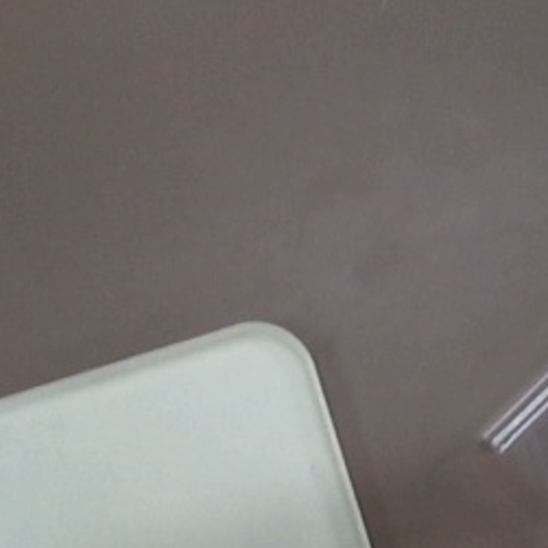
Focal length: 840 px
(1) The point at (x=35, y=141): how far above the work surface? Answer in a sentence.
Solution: It's 0mm up.
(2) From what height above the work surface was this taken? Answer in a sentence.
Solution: It's 470mm up.
